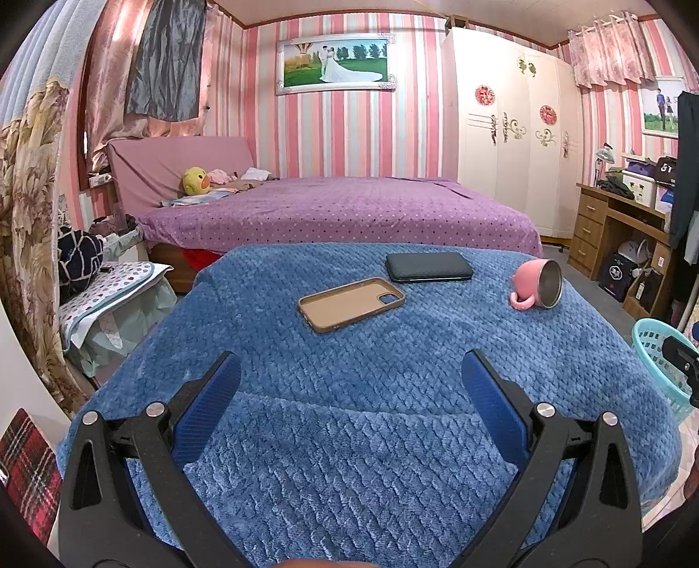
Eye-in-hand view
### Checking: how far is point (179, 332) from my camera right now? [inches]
12 inches

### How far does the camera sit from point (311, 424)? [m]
0.20 meters

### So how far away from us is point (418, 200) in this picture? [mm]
1228 millimeters

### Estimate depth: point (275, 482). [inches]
6 inches

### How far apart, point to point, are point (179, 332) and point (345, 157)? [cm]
282 centimeters

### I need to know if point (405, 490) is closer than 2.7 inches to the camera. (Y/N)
N

